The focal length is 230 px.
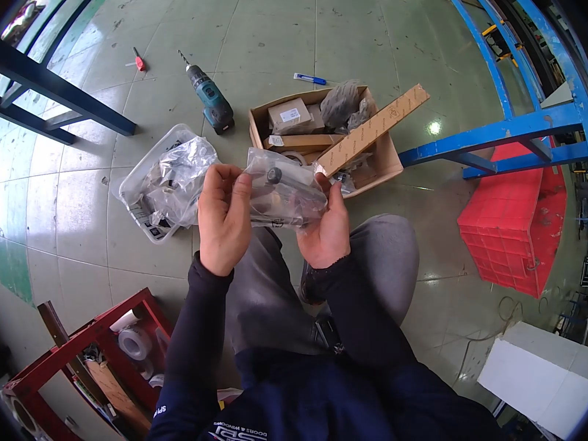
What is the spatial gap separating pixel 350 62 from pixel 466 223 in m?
0.901

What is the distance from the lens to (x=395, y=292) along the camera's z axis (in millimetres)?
333

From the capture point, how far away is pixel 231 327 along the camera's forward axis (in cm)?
42.4

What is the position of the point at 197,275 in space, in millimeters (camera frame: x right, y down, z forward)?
(-118, 68, 254)

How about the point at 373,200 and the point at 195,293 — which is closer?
the point at 195,293

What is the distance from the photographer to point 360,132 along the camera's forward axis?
0.607 m

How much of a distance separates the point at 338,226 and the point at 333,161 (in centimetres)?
36.4

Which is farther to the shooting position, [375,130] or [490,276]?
[490,276]

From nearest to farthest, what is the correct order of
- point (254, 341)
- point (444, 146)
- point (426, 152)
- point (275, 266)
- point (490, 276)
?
1. point (254, 341)
2. point (275, 266)
3. point (444, 146)
4. point (426, 152)
5. point (490, 276)

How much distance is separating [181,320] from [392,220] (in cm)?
36.4

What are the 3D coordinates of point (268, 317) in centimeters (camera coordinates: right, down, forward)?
(-4.9, 18.5, 40.2)

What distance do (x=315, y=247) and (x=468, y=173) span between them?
3.310ft

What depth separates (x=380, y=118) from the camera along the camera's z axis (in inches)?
23.29

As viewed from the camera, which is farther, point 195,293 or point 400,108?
point 400,108

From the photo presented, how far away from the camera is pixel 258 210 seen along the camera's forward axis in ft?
1.017

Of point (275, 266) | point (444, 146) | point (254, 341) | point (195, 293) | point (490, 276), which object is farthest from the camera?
point (490, 276)

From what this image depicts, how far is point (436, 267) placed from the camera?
0.909m

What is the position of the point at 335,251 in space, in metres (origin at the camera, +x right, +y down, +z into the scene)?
(0.059, 0.045, 0.321)

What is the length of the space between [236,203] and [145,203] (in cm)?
62.7

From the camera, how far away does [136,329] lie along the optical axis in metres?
0.622

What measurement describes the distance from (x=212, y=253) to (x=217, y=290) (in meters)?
0.053

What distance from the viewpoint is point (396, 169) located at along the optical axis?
0.642 m

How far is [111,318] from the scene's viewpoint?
1.327 feet
